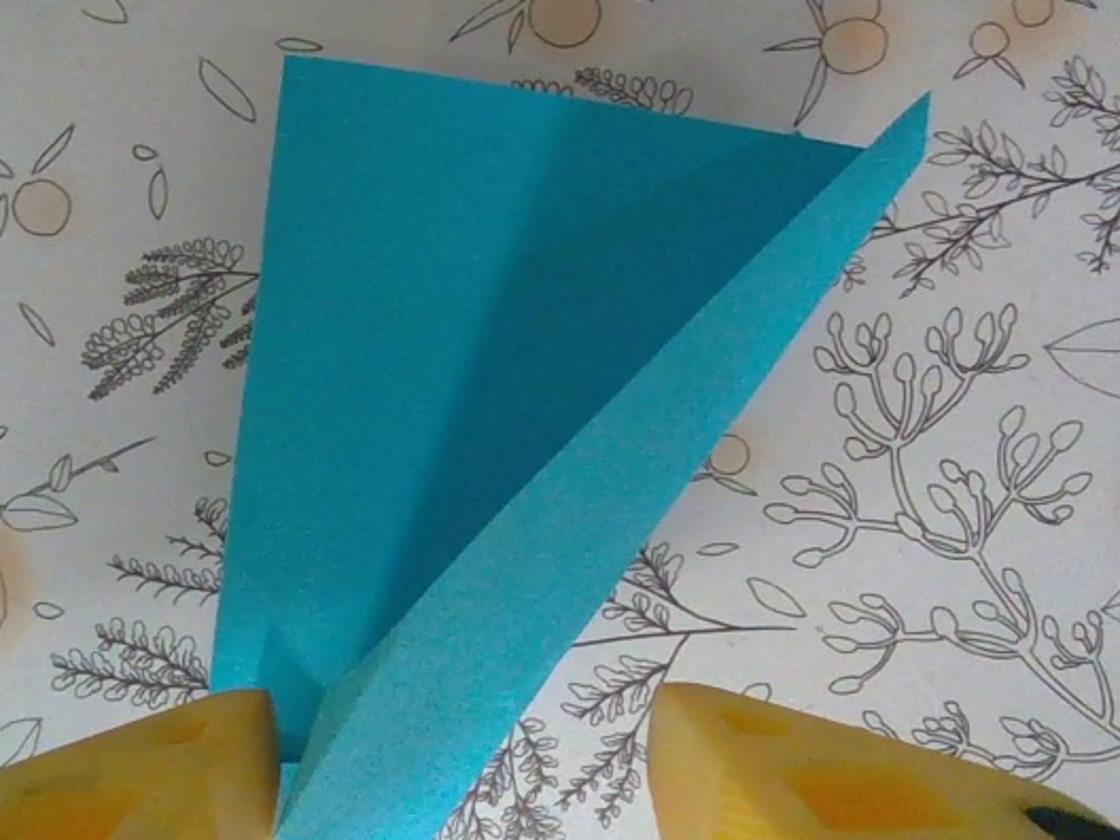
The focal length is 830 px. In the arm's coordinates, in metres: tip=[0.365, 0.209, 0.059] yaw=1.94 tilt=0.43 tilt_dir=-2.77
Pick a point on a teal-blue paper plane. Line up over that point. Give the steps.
Teal-blue paper plane: at (471, 395)
Where the gripper would land: (465, 703)
Offset right in the picture ≈ 0.002 m
Offset up in the picture ≈ 0.039 m
Picture right, in the arm's axes = (cos(yaw), sin(yaw)) = (cos(1.94), sin(1.94)) = (-0.361, 0.933)
Picture up, in the arm's axes = (-sin(yaw), cos(yaw)) = (-0.933, -0.361)
Move = offset right × picture right + offset up × picture up = 0.002 × (-0.361, 0.933) + 0.039 × (-0.933, -0.361) = (-0.037, -0.012) m
New position = tip + move = (0.365, 0.209) + (-0.037, -0.012) = (0.328, 0.197) m
Distance to move = √((-0.037)² + (-0.012)²) = 0.039 m
Already lined up (within 0.02 m)? 0.039 ≥ 0.02, so no
